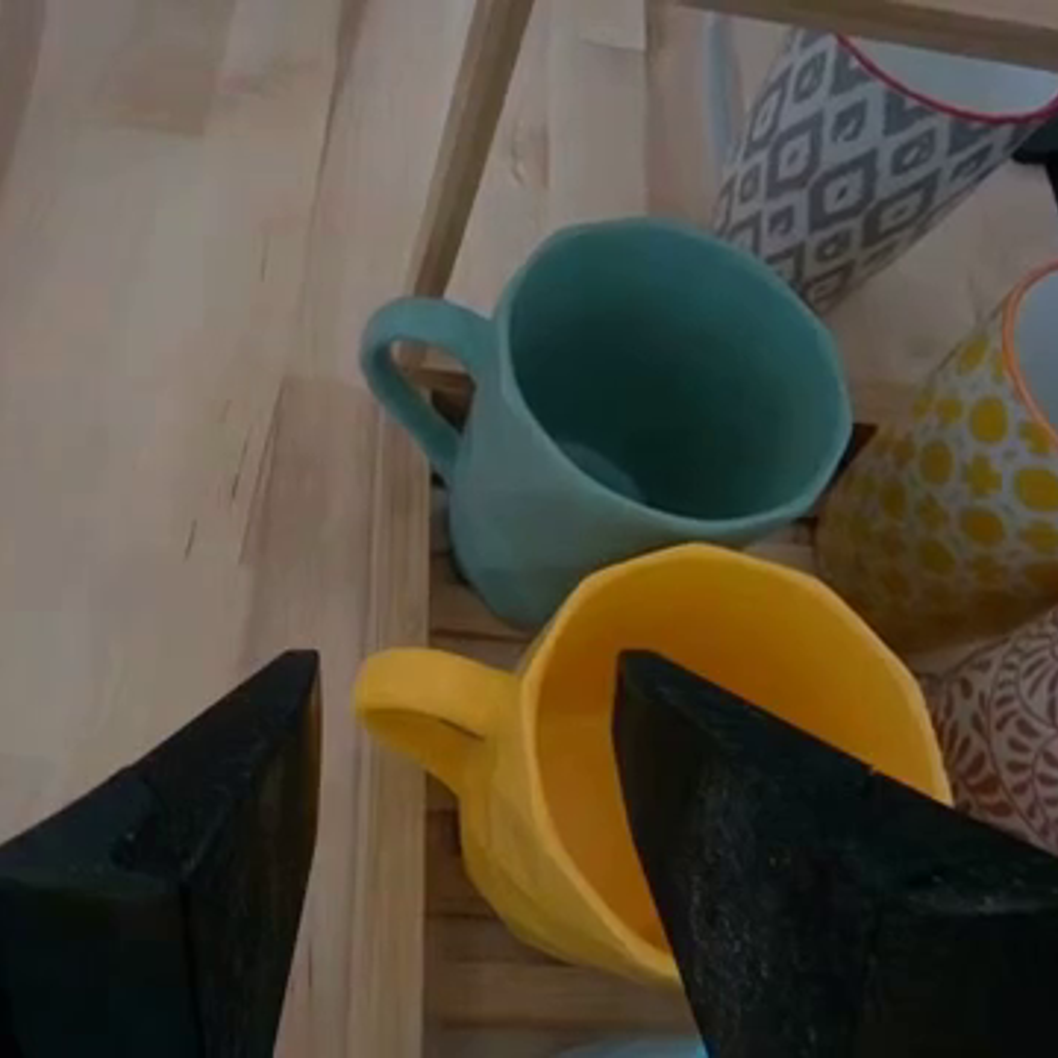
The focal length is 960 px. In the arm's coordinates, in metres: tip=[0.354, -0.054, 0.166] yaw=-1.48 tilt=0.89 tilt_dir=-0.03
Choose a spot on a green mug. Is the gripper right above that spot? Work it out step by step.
Green mug: pixel (642, 398)
Going straight down, the gripper lands at: (342, 927)
Gap right in the picture ≈ 0.080 m
Gap up in the picture ≈ 0.143 m
Picture right, in the arm's axes = (cos(yaw), sin(yaw)) = (cos(-1.48), sin(-1.48)) = (0.091, -0.996)
Picture up, in the arm's axes = (-sin(yaw), cos(yaw)) = (0.996, 0.091)
Move = gap right × picture right + gap up × picture up = 0.080 × (0.091, -0.996) + 0.143 × (0.996, 0.091) = (0.150, -0.067) m
New position = tip + move = (0.354, -0.054) + (0.150, -0.067) = (0.504, -0.121) m
Length of the move = √(0.150² + (-0.067)²) = 0.164 m
Lined up (within 0.02 m)? 0.164 ≥ 0.02, so no
